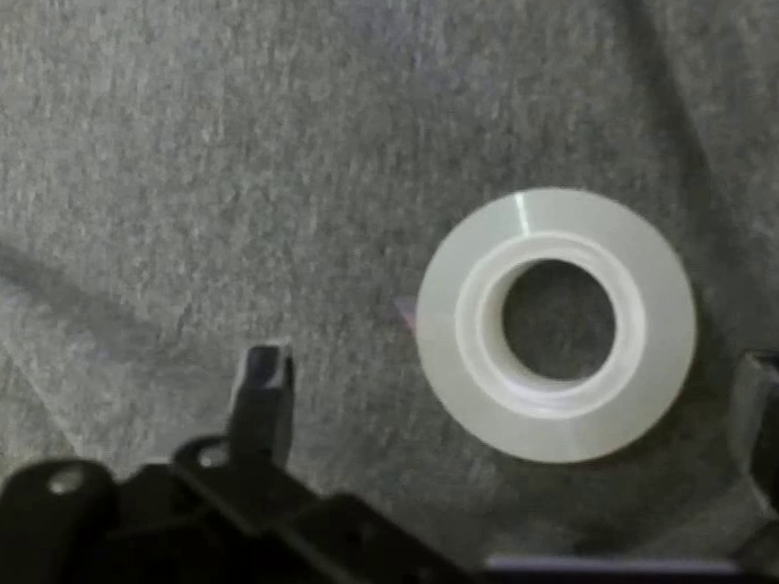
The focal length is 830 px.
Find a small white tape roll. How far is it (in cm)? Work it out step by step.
Pixel: (548, 419)
Edges: (416, 325), (695, 325)
Span in the image = 695 − 416 = 279 px
Real span ≈ 6.1 cm
Depth = focal length × real span ÷ span in the image = 830 × 6.1 ÷ 279 = 18.1 cm
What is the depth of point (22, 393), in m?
0.248
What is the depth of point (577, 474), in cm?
18.3
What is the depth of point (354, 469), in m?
0.205
